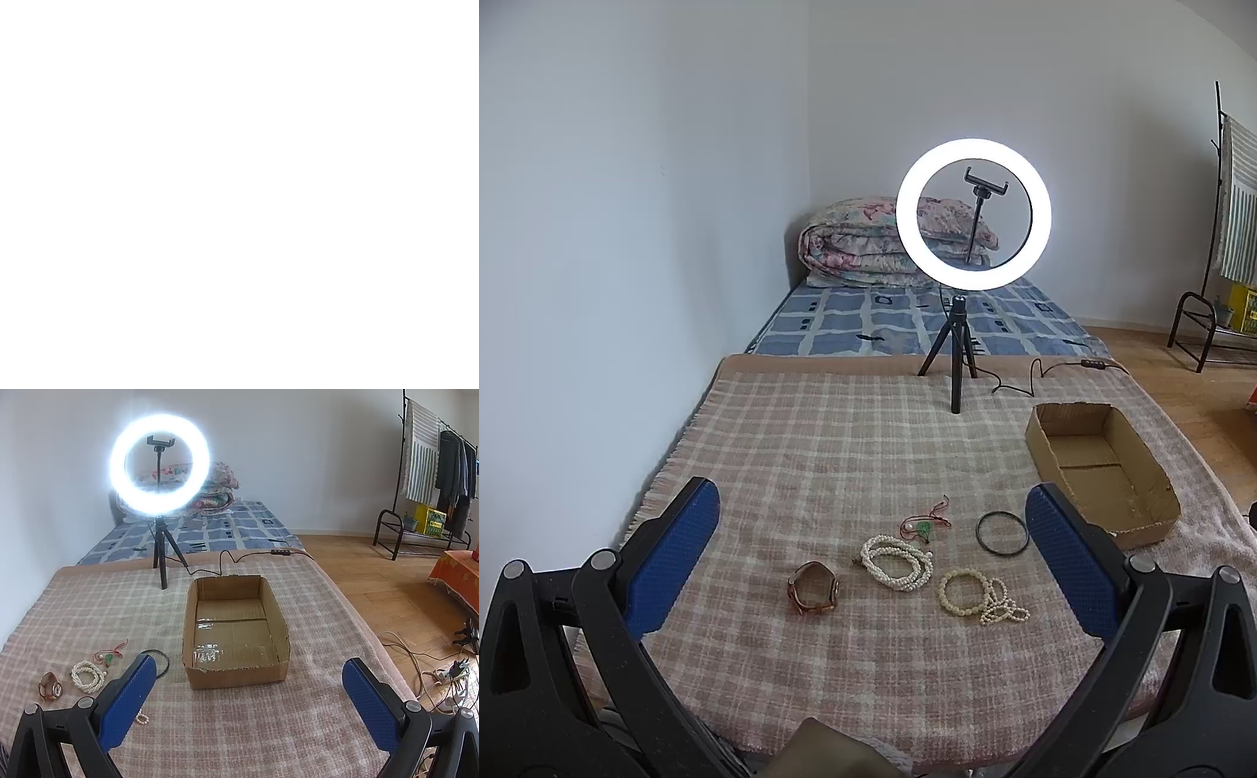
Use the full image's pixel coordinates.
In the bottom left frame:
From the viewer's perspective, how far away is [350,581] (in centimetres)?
128.4

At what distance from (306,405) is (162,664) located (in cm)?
199.9

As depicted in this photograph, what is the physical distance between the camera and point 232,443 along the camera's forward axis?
1510 mm

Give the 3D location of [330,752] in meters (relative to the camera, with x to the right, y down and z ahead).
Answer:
(0.128, 0.241, 0.233)

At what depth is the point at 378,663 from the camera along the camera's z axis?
14.38 inches

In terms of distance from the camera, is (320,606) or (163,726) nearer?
(163,726)

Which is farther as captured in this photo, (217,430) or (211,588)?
(217,430)

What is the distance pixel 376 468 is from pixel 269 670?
2.211 m

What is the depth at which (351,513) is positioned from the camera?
1.902 metres

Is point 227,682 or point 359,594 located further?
point 359,594

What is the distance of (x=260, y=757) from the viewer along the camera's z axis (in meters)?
0.241

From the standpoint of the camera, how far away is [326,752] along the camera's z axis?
9.30 inches

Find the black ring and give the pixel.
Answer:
(159,662)

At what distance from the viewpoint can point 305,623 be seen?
0.479 metres

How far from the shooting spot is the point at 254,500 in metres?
1.781

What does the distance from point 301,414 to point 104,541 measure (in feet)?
5.601

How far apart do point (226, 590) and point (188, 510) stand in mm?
935

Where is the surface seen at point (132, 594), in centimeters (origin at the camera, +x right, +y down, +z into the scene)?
(-29.7, 3.1, 57.5)
